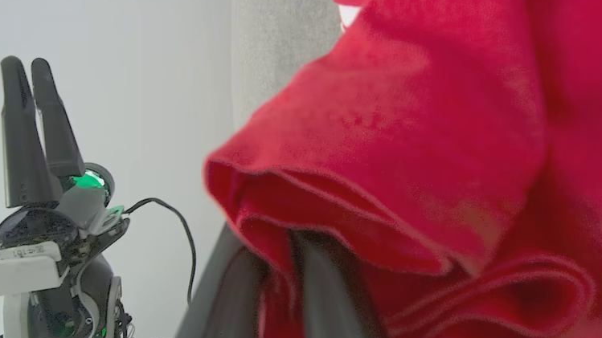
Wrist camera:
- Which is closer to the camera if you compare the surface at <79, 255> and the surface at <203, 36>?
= surface at <79, 255>
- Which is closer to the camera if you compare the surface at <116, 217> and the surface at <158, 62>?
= surface at <116, 217>
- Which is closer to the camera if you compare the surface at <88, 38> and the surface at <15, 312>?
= surface at <15, 312>
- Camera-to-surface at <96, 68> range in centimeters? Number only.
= 65.9
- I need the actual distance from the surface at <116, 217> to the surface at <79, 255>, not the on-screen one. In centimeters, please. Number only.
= 3.5
